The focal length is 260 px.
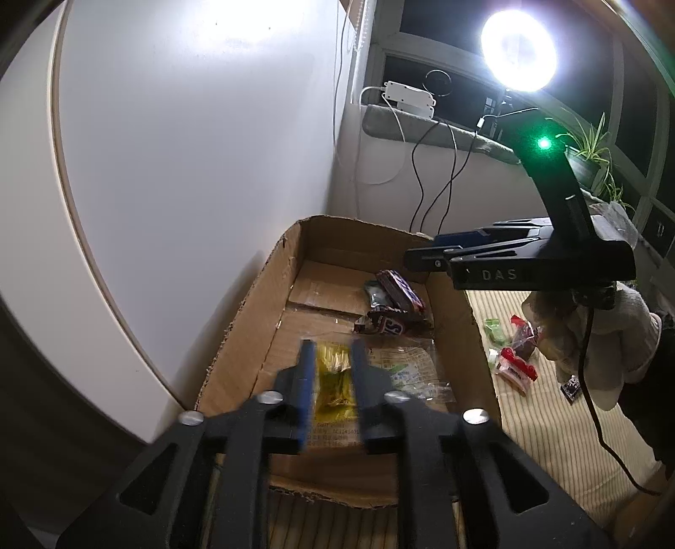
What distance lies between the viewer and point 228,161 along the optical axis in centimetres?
15.7

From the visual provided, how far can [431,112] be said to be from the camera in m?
0.557

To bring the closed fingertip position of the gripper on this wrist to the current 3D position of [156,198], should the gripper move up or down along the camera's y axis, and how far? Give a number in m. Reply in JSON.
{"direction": "up", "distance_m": 0.074}

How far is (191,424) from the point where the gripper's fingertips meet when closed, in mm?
82

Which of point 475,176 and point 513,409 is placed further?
point 475,176

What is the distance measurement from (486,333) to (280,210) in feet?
0.939

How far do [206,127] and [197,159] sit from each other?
0.020 meters

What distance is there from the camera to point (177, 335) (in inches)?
5.50

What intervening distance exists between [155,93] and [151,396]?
151 millimetres

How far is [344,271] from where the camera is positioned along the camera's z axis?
12.06 inches

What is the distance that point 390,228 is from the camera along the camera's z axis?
283 mm

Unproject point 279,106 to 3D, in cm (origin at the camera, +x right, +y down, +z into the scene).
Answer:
(-5.1, -16.9, 20.8)

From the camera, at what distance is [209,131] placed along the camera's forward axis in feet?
0.402

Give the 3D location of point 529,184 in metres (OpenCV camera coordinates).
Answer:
(0.532, -0.258, 0.516)

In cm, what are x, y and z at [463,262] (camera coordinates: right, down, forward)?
(7.7, -1.0, 13.8)

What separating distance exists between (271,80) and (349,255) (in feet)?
0.691

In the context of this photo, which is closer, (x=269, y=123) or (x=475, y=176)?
(x=269, y=123)

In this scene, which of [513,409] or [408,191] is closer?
[513,409]

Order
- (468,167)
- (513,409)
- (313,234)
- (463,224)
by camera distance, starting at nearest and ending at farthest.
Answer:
1. (513,409)
2. (313,234)
3. (468,167)
4. (463,224)

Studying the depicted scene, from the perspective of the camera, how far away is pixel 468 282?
138 mm

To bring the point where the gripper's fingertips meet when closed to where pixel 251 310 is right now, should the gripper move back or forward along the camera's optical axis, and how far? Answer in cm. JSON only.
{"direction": "forward", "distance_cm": 4.8}

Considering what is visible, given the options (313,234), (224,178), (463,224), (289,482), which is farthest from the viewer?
(463,224)

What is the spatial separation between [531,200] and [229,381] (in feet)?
2.576

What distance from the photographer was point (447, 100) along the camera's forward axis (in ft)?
3.854

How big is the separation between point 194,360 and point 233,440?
0.130 meters

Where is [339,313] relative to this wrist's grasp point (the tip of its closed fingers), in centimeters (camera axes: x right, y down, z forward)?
(0.7, -0.1, 12.2)

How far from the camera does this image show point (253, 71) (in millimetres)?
139
